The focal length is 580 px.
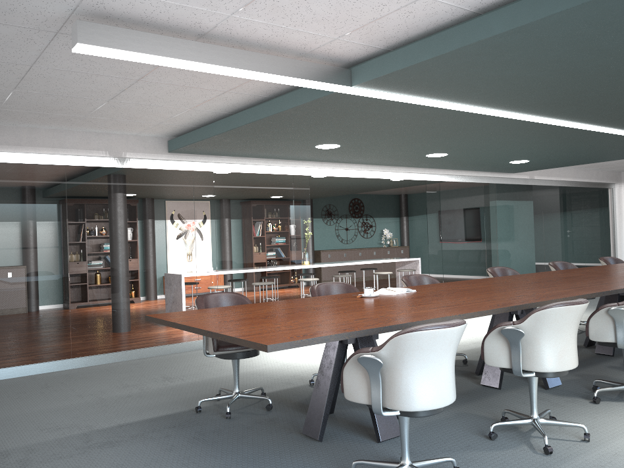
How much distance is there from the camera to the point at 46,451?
3231 mm

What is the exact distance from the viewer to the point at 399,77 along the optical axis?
336cm

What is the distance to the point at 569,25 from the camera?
2598 millimetres

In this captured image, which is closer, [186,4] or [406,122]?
[186,4]

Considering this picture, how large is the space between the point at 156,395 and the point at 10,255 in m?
1.97

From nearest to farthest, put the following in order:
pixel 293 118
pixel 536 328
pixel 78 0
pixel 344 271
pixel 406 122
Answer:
pixel 78 0 < pixel 536 328 < pixel 293 118 < pixel 406 122 < pixel 344 271

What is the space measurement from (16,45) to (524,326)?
9.92 ft

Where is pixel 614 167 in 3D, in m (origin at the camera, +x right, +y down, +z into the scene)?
(5.40, -1.19, 10.41)

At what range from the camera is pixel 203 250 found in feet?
20.3

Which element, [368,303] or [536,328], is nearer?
[536,328]

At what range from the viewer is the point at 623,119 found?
492 cm

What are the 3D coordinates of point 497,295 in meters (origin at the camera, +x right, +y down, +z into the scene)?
(1.22, 0.40, 3.83)

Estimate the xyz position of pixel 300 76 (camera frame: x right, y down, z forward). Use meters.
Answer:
(-0.07, -0.89, 3.31)

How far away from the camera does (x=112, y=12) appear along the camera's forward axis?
2.68m

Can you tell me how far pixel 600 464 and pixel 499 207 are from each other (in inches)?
266

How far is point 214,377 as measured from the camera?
483cm

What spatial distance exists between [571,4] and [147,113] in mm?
3394

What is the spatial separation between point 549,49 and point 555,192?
7.80 meters

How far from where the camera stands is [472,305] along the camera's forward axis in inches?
131

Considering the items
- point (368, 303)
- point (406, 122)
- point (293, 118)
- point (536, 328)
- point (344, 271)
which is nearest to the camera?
point (536, 328)

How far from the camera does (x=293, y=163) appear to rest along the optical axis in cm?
679

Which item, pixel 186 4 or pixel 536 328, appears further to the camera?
pixel 536 328

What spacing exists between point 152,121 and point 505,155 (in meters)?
4.13
